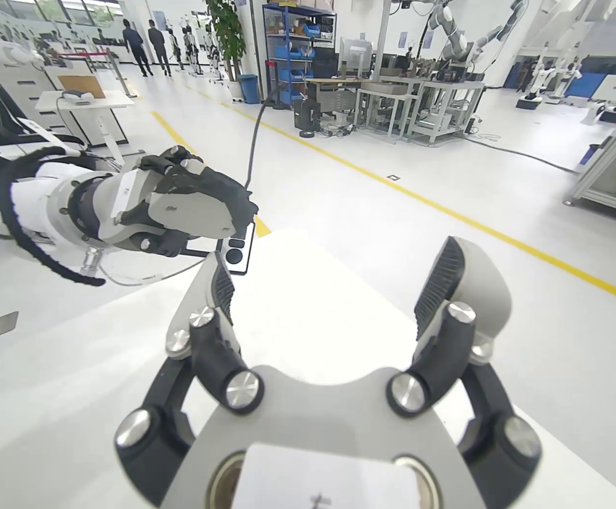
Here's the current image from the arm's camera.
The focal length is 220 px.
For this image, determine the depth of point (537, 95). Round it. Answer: 4.3 m
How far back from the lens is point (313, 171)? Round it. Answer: 2.5 m
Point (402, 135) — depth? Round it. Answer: 3.4 m
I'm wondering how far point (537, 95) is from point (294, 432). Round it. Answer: 7.8 m
